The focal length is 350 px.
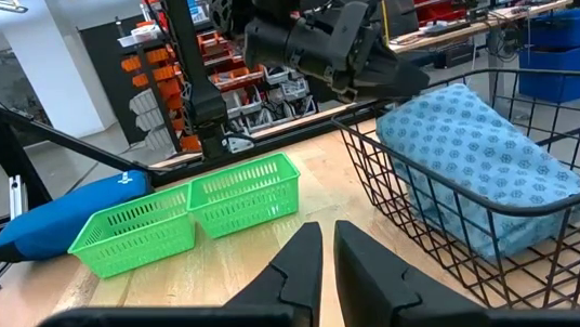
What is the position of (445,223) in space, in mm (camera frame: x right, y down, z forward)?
(150, 58, 334)

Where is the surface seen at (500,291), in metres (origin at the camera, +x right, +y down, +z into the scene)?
(0.169, 0.103, 0.274)

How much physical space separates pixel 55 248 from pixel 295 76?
75.24 inches

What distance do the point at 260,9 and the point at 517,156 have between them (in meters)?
0.301

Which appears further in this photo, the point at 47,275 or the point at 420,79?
the point at 47,275

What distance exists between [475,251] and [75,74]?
5242 millimetres

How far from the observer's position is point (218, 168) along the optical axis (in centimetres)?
73.8

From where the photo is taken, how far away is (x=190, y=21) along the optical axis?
0.621 meters

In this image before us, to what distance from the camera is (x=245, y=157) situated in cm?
74.7

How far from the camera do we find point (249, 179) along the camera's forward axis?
545 millimetres

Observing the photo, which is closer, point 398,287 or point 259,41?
point 398,287

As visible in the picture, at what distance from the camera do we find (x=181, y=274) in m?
0.411

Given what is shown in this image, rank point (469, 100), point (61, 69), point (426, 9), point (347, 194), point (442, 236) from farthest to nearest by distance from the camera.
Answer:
point (61, 69), point (426, 9), point (347, 194), point (469, 100), point (442, 236)

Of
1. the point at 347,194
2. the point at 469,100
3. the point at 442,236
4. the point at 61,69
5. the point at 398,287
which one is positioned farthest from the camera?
the point at 61,69

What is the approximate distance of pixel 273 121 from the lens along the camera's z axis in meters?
2.395

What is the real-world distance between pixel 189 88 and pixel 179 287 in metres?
0.396

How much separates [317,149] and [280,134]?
13.6 centimetres

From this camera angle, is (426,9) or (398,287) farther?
(426,9)

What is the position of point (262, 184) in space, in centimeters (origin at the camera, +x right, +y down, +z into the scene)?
(-4.3, 3.4, 55.0)

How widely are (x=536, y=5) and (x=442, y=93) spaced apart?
2.736m

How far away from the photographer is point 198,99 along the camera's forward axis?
673 millimetres

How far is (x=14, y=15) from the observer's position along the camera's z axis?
4196mm

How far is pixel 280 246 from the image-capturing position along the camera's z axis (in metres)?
0.413
